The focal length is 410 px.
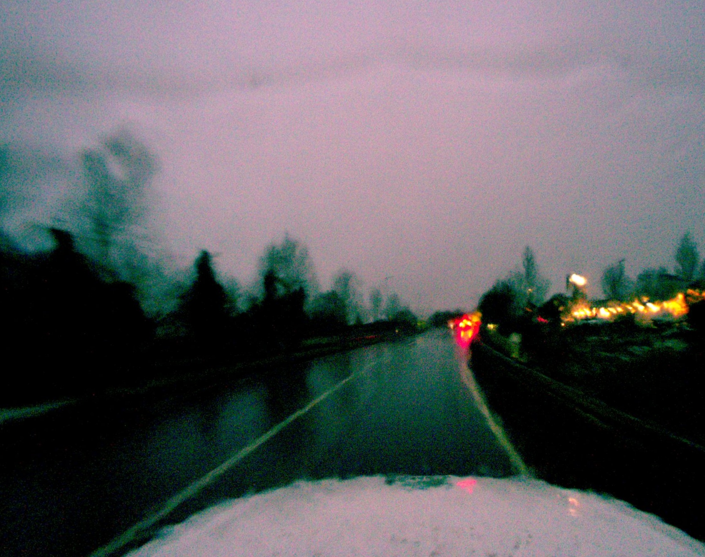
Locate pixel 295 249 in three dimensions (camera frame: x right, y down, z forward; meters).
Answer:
(-3.52, -1.76, 27.42)

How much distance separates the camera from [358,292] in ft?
140

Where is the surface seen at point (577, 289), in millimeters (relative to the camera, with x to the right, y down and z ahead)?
(34251, 1540, 57555)

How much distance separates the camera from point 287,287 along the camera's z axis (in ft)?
91.2

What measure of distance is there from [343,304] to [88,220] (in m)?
29.6

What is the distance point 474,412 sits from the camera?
21.7 feet

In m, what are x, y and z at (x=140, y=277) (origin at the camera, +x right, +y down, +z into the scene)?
(-6.62, 0.04, 14.10)

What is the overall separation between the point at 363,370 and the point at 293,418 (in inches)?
286

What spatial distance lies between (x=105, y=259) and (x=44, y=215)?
209 centimetres

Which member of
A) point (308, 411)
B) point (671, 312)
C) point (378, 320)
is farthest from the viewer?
point (378, 320)

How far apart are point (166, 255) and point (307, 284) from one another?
576 inches

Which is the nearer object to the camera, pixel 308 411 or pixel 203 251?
pixel 308 411

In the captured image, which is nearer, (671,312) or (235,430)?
(235,430)

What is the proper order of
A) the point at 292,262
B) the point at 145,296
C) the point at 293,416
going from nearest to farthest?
the point at 293,416 < the point at 145,296 < the point at 292,262

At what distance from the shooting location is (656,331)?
3455 cm

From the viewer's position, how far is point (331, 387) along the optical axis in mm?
9824

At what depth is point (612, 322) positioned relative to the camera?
48.8 metres

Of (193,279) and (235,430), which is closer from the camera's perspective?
(235,430)

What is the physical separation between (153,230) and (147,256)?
92 cm

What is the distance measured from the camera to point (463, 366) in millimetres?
13597

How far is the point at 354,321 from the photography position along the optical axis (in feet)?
138

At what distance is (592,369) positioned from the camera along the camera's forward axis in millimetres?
13753

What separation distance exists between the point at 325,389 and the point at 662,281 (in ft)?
131
